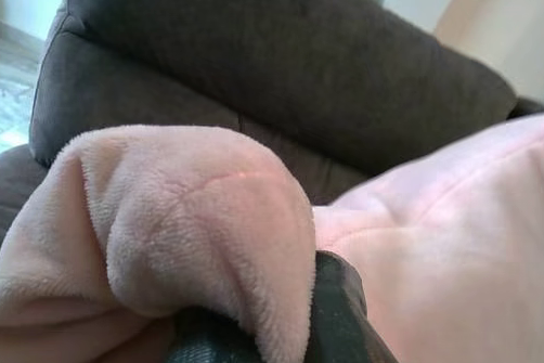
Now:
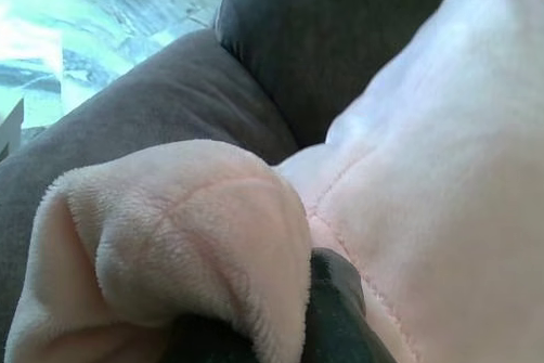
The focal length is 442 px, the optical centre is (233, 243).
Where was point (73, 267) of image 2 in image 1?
moved
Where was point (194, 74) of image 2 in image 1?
[7, 192]
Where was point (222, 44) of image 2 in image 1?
[37, 160]
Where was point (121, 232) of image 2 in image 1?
moved
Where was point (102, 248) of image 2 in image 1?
moved
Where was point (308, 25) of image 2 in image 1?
hidden
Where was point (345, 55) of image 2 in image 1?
hidden
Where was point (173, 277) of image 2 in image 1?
moved
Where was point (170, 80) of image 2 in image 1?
out of view
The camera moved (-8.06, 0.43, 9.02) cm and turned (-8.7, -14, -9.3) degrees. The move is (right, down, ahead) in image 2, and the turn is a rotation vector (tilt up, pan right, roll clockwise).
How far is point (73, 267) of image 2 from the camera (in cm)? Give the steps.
Same point in image 1: it moved, so can't triangulate
Depth ~ 7.8 cm
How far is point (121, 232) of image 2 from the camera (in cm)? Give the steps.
Same point in image 1: it moved, so can't triangulate
Depth ~ 6.3 cm
